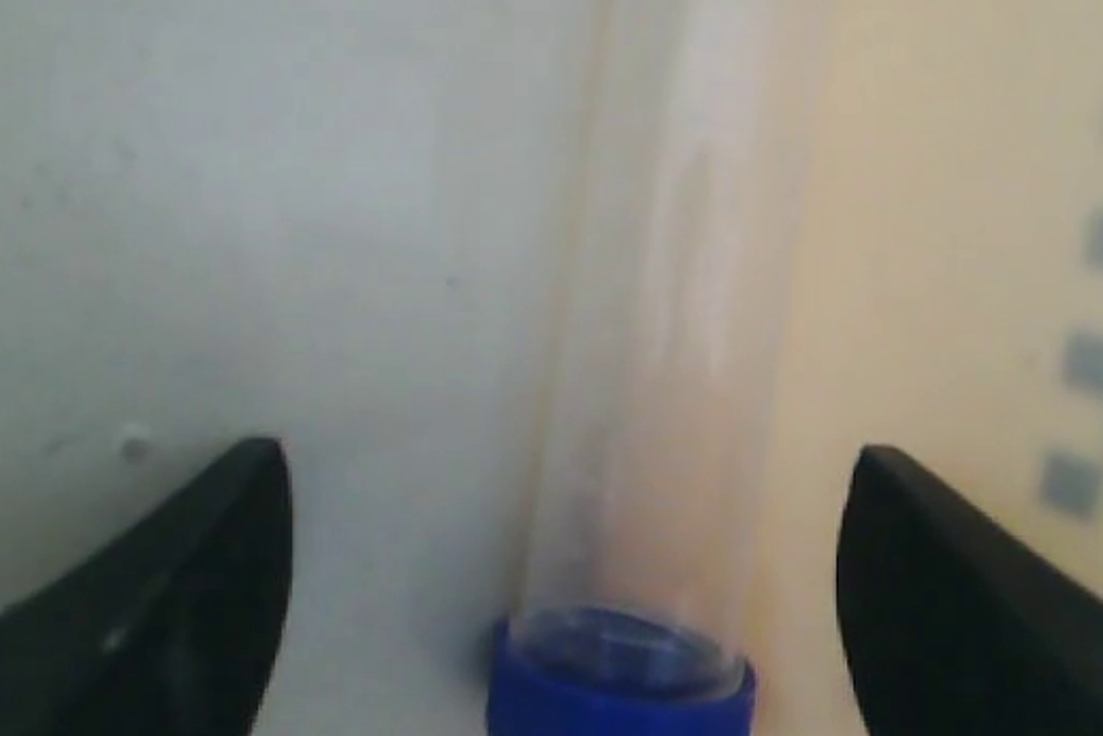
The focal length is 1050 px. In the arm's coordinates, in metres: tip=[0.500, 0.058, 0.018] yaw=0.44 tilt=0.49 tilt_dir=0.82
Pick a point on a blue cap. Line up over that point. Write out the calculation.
Blue cap: at (624, 724)
Going straight down, the gripper lands at: (516, 467)
Offset right in the image: about 0.000 m
Offset up in the image: about -0.018 m
Image right, in the arm's axes = (cos(yaw), sin(yaw)) = (cos(0.44), sin(0.44)) = (0.905, 0.426)
Image up, in the arm's axes = (-sin(yaw), cos(yaw)) = (-0.426, 0.905)
Move = offset right * image right + offset up * image up = 0.000 * (0.905, 0.426) + (-0.018) * (-0.426, 0.905) = (0.008, -0.016) m
Goal = tip + move = (0.500, 0.058) + (0.008, -0.016) = (0.508, 0.042) m
Distance to move = sqrt(0.008^2 + (-0.016)^2) = 0.018 m
Already lined up (within 0.02 m)? 0.018 < 0.02, so yes
